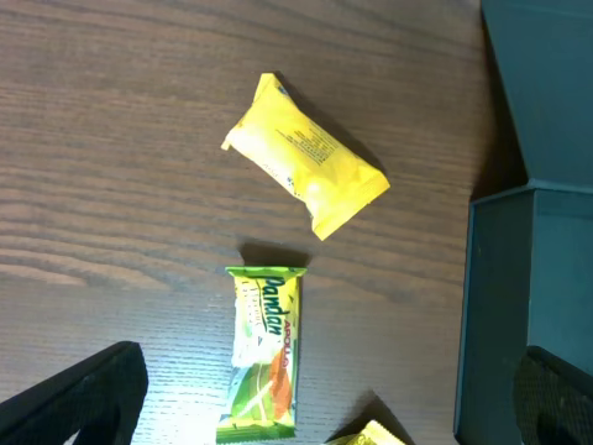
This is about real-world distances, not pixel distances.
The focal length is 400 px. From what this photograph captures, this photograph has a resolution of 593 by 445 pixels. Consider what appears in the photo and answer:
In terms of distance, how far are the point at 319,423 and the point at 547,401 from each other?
0.25 meters

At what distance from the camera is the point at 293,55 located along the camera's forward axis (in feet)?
1.02

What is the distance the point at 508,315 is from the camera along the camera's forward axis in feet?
0.80

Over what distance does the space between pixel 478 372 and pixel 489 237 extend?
0.10m

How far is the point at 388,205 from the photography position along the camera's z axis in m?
0.30

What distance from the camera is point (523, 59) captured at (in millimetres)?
279

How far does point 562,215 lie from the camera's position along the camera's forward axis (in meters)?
0.30

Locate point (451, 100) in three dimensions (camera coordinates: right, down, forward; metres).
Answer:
(0.124, -0.097, 0.310)

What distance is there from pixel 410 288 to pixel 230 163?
0.17 meters

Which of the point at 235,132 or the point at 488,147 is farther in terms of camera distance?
the point at 488,147

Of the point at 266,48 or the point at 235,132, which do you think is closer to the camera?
the point at 235,132

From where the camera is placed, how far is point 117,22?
0.31 m

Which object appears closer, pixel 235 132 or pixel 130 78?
pixel 235 132

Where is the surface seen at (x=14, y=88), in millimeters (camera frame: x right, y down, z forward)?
(-205, -98, 307)

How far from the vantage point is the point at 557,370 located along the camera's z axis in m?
0.07

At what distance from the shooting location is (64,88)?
1.008 ft

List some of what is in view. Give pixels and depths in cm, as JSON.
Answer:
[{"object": "yellow packet", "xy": [305, 157], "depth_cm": 27.1}, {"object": "green packet", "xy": [263, 352], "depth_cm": 27.7}]

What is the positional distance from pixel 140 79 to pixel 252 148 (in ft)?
0.35
